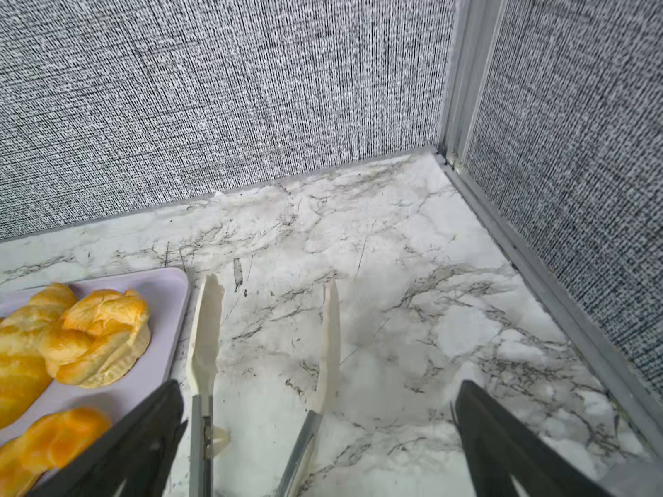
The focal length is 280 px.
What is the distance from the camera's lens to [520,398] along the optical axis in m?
0.220

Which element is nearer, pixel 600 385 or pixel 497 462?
pixel 497 462

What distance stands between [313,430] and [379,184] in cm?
29.2

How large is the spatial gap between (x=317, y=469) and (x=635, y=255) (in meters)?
0.303

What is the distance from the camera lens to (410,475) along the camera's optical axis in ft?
0.651

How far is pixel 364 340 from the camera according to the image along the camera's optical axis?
0.259 meters

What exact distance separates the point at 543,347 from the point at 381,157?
1.043 feet

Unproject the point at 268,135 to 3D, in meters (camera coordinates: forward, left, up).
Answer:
(0.412, 0.096, 0.161)

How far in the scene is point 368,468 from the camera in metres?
0.203

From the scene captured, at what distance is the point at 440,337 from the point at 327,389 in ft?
0.385

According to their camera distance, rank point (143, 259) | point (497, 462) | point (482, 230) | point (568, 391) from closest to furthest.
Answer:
point (497, 462) < point (568, 391) < point (482, 230) < point (143, 259)

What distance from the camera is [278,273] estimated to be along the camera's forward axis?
31.6cm

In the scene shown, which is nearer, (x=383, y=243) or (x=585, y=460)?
(x=585, y=460)

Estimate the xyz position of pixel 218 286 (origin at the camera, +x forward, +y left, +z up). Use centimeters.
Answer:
(25.6, 10.5, -3.2)

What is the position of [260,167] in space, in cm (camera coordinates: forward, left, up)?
(44.1, 11.6, 12.2)

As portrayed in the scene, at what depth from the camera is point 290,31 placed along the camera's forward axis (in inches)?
13.06

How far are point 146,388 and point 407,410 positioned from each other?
22.6 centimetres

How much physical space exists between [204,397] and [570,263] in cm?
37.2

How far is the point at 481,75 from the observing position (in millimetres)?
367

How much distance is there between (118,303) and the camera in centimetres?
25.4

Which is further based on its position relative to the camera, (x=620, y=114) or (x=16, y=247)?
(x=16, y=247)

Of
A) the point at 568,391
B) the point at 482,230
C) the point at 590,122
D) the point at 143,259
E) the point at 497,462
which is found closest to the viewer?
the point at 497,462

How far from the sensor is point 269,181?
0.424 meters
